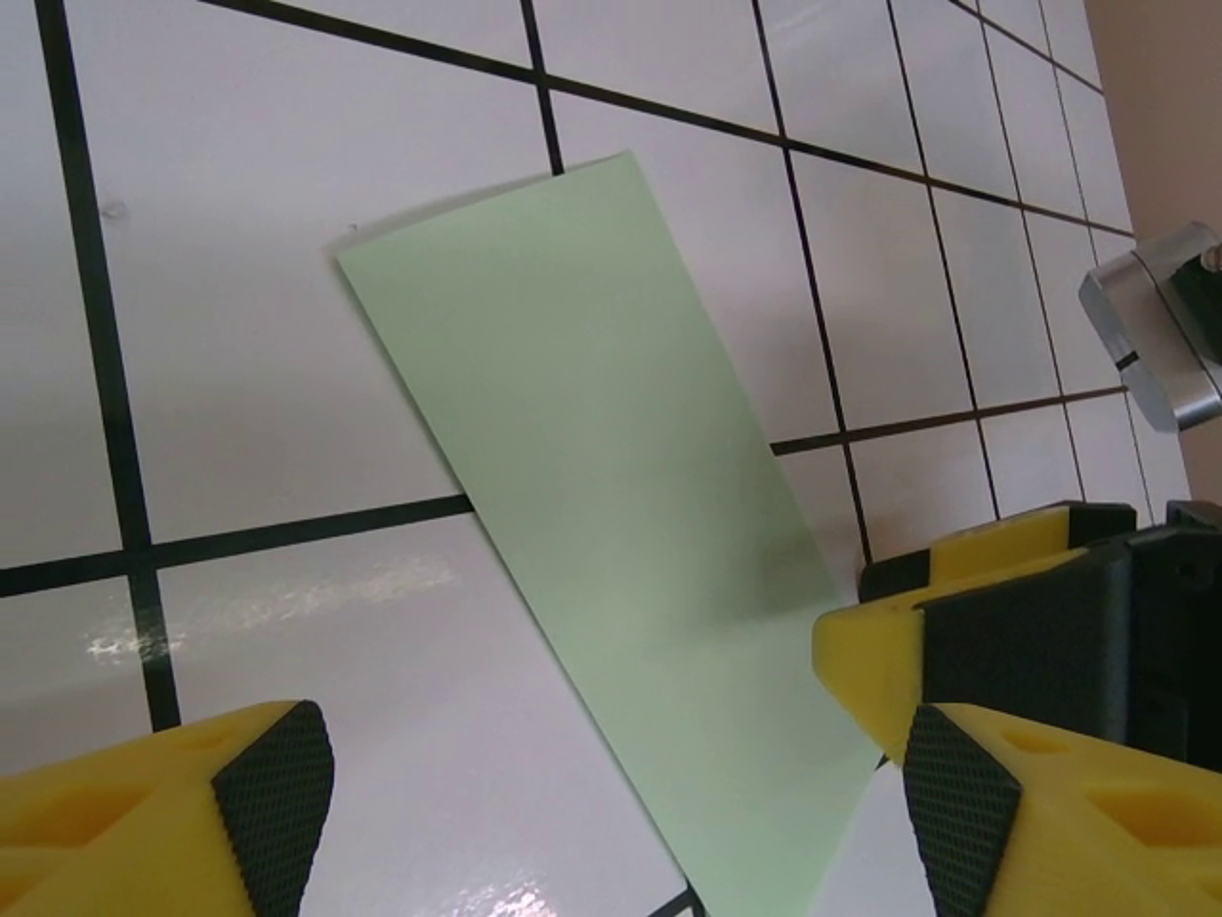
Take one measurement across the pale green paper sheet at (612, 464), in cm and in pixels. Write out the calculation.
Real size ≈ 19.7 cm
Edges: (483, 204), (820, 879)
Size in the image = √((820 - 483)² + (879 - 204)²) = 754 px
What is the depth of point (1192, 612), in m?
0.135
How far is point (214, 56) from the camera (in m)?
0.136
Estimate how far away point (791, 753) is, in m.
0.207
